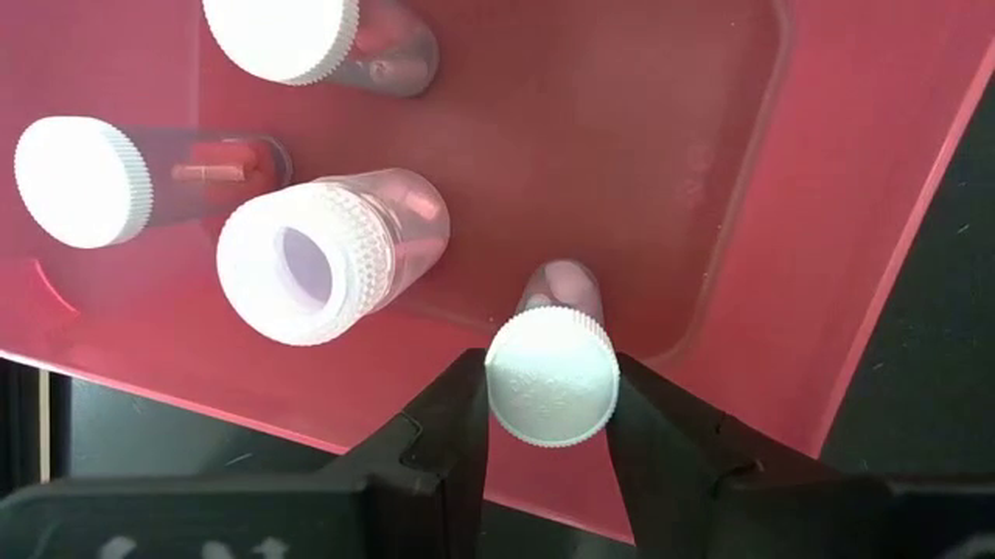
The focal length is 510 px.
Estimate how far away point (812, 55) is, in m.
0.127
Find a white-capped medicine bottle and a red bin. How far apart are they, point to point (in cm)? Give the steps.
White-capped medicine bottle: pixel (554, 378), depth ≈ 9.4 cm
Red bin: pixel (683, 185), depth ≈ 14.6 cm
Difference across the image ≈ 6.3 cm
Depth difference = 14.6 - 9.4 = 5.2 cm
Distance = √(difference across the image² + depth difference²) = √(6.3² + 5.2²) = 8.2 cm
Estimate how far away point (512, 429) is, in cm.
9.6
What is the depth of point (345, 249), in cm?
10.6
